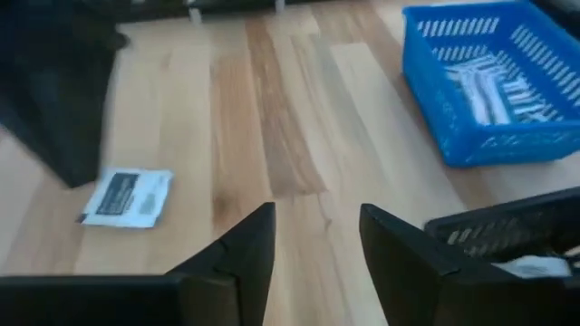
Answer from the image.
**Question:** Estimate how far from the lens the blue basket at (453,144) is.
**Answer:** around 206 millimeters

**Question:** The lone packet at (127,196) is less than 100 millimeters from camera, true? Answer yes or no.
**Answer:** no

**Question:** What's the z-distance of the black basket at (490,230) from the camera?
**Answer:** around 153 millimeters

**Question:** please estimate depth for the spot at pixel (379,225)
**Answer:** around 87 millimeters

**Question:** What distance separates the spot at pixel (198,174) from the camera?
**Answer:** around 227 millimeters

